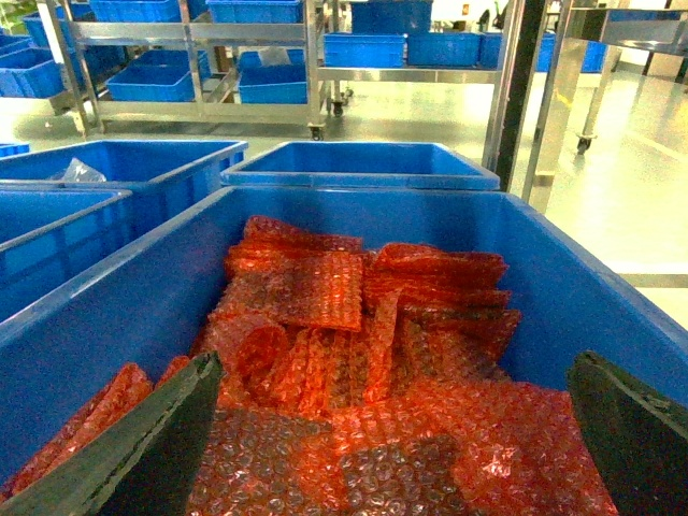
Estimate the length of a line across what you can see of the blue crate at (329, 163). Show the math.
Physical span ≈ 34.9 cm
Edge pixels: (241, 162), (481, 167)
Span in pixels = √((481 − 241)² + (167 − 162)²) = 240 px
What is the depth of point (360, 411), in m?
0.270
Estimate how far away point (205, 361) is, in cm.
9.2
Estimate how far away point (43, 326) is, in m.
0.221
